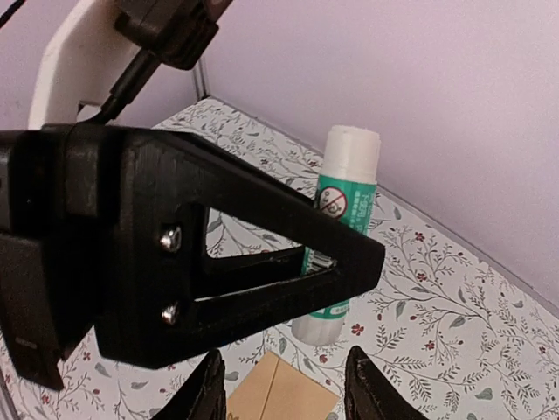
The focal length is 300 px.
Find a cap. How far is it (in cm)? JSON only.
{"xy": [352, 152], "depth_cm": 8.7}
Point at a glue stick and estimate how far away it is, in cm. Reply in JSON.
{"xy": [346, 188], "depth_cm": 8.8}
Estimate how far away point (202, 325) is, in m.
0.074
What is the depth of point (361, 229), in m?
0.090
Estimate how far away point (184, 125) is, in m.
0.654
